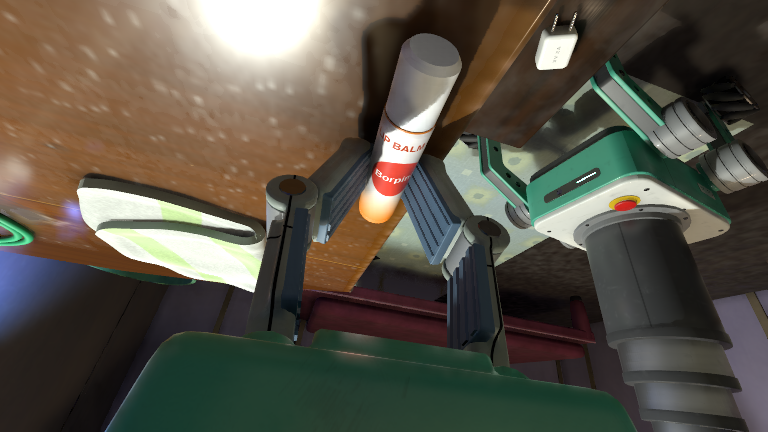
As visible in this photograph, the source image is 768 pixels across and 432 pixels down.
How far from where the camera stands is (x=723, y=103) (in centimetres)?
71.2

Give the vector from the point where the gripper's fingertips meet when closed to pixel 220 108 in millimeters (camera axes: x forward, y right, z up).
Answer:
(3, -71, 32)

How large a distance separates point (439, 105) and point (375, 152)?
1.26 inches

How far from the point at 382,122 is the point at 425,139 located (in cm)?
1.5

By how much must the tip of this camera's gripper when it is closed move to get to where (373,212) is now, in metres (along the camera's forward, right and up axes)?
(0.015, -0.007, -0.012)

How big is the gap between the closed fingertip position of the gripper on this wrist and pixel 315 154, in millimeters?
44

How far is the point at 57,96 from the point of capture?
0.437 feet

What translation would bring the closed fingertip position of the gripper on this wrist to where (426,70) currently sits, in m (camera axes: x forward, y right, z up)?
(-0.047, 0.009, 0.024)

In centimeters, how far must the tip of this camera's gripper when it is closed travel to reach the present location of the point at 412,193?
1.1

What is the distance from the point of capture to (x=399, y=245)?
1.769 m

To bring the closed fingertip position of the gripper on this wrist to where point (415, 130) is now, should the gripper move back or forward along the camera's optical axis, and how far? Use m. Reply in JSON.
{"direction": "back", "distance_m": 0.030}

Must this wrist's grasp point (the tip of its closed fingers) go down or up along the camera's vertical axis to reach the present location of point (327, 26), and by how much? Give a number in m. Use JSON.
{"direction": "up", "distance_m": 0.045}

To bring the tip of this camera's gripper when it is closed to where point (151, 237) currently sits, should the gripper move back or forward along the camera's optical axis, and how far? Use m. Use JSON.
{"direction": "forward", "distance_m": 0.114}

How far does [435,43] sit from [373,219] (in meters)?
0.083

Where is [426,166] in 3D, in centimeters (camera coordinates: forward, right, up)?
(12.0, 1.7, 2.0)

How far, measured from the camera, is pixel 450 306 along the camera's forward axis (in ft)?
0.309

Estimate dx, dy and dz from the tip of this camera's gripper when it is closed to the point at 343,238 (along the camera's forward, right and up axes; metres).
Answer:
(0.100, -0.032, -0.031)

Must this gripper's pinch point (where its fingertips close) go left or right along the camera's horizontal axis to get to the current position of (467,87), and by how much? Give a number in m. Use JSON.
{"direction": "right", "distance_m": 0.028}

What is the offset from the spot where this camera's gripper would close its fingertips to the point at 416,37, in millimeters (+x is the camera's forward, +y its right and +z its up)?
(-43, 7, 35)

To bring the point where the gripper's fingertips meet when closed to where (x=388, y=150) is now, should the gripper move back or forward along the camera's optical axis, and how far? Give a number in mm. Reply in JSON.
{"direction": "back", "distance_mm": 20}
